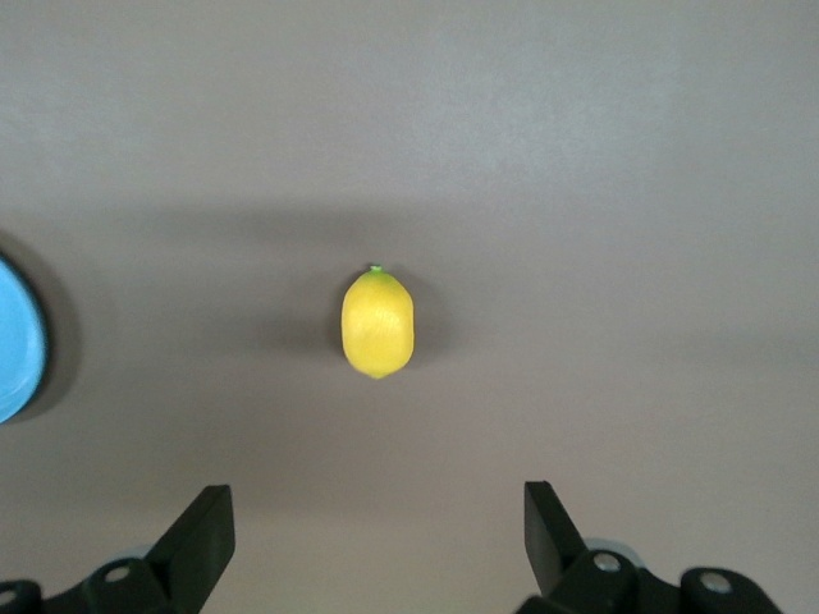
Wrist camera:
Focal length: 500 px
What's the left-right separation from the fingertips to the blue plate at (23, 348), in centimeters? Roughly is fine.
Estimate: 34 cm left.
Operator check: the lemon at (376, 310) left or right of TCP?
Pretty sure it's left.
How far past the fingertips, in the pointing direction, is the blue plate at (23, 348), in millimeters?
Estimated 282 mm.
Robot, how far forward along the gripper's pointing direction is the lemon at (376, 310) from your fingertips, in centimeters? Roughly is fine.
Still 23 cm.
